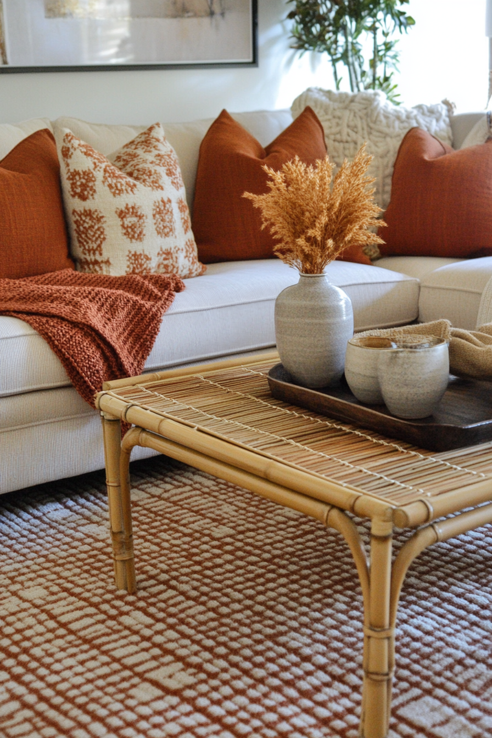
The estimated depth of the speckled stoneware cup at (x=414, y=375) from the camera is 2.00 meters.
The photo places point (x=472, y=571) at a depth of 2.30 meters.
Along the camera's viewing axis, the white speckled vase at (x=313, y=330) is 2.18 meters out.
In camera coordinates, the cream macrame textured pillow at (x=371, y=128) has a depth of 3.40 meters.
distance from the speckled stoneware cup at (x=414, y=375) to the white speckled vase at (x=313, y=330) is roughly 0.25 meters
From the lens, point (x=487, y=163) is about 3.15 meters away.
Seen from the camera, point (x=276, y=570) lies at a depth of 2.33 meters.
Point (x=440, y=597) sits 2.22 meters from the camera.
